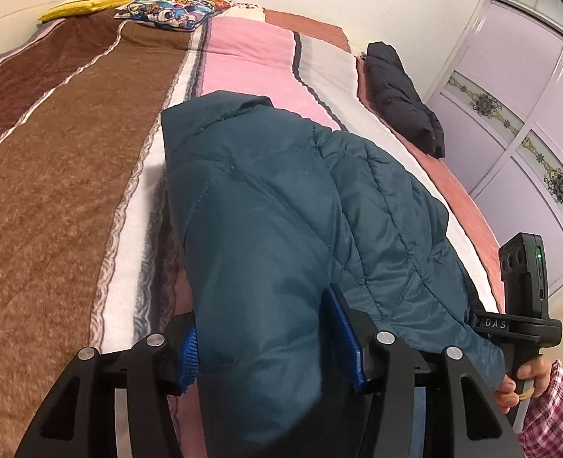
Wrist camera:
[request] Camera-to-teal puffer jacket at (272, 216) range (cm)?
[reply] 11.5 cm
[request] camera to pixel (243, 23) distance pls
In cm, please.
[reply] 76.1 cm
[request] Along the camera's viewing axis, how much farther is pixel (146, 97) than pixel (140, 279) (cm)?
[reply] 18.1 cm
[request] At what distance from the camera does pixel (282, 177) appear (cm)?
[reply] 13.2 cm
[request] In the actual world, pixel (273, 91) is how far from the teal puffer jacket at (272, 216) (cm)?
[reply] 59.2 cm
